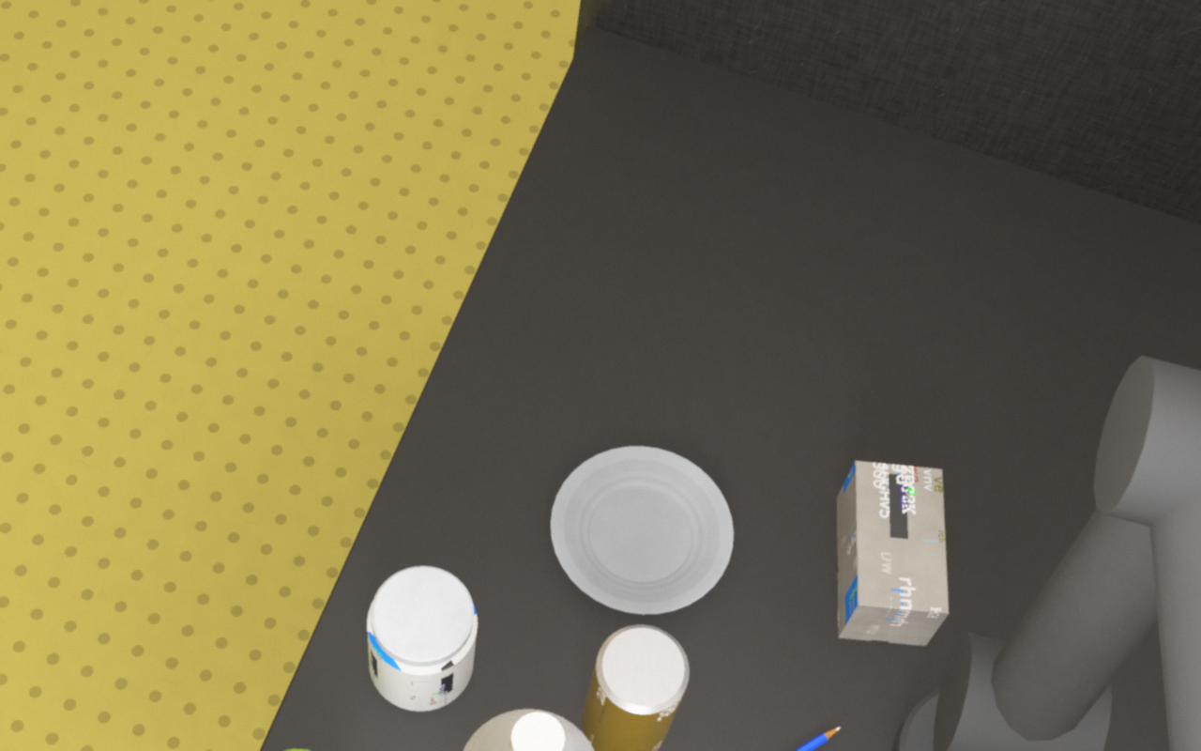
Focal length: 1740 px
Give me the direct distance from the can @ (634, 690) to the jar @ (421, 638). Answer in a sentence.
A string stretched from the can @ (634, 690) to the jar @ (421, 638) would measure 0.16 metres.
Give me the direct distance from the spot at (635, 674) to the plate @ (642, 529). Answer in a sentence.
A string stretched from the spot at (635, 674) to the plate @ (642, 529) would measure 0.20 metres.
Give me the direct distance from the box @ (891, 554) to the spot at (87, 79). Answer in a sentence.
A string stretched from the box @ (891, 554) to the spot at (87, 79) would measure 1.45 metres.
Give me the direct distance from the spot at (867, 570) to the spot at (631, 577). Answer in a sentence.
A string stretched from the spot at (867, 570) to the spot at (631, 577) would measure 0.19 metres.
